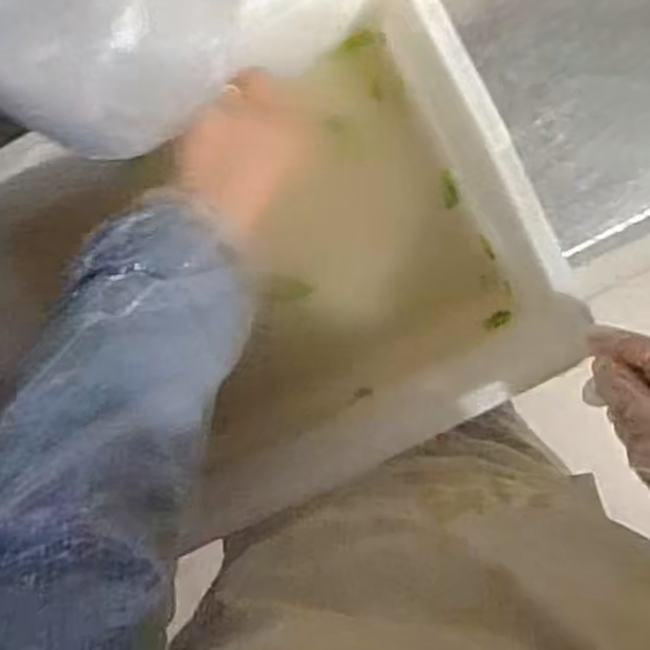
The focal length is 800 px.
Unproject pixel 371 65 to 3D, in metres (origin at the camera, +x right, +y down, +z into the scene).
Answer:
(0.032, -0.176, 0.544)

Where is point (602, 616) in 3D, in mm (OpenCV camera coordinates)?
(114, 120, 333)

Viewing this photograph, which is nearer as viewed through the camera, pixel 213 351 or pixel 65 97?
pixel 65 97

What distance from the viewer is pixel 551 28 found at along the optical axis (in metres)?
0.550

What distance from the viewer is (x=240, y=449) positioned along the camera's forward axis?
1.775ft

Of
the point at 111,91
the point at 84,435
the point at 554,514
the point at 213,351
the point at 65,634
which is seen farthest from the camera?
the point at 554,514

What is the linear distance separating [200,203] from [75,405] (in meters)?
0.161

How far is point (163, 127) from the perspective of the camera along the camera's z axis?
1.297 ft

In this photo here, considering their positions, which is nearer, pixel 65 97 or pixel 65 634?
pixel 65 634

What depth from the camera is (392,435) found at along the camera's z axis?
0.505 metres

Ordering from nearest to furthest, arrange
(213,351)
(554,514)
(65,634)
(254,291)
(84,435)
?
(65,634), (84,435), (213,351), (554,514), (254,291)

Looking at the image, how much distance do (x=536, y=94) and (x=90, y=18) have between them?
0.339m

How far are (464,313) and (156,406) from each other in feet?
0.899

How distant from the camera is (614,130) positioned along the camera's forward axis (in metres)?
0.564

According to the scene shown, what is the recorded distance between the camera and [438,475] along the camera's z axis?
0.517m

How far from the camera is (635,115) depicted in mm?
561

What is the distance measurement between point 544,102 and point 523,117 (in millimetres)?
17

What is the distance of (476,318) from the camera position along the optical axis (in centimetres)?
55.5

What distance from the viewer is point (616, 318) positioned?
139.6 cm

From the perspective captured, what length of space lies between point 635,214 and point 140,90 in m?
0.360

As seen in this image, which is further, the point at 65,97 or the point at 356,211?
the point at 356,211

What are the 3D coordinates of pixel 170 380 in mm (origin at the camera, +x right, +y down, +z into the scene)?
(-70, 25, 360)

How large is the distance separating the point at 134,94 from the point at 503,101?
29.0 centimetres
